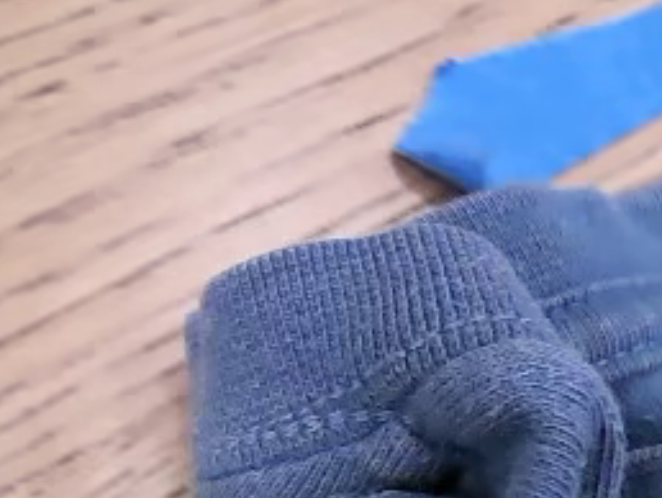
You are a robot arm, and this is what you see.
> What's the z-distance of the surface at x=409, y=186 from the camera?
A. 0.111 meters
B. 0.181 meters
A.
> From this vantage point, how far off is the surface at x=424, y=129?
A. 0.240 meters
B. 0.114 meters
B.
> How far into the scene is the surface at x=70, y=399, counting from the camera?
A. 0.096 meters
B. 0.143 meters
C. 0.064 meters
A.
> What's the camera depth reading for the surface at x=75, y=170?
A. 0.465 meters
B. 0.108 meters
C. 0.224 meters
B.
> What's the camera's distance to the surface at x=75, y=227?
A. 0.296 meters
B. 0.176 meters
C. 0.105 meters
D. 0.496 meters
C.
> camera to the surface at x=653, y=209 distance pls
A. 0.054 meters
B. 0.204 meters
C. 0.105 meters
C.
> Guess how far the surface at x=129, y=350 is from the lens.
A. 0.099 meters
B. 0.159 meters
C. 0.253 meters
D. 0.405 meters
A.
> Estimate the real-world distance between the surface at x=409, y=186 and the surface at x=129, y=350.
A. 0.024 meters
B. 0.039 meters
B.
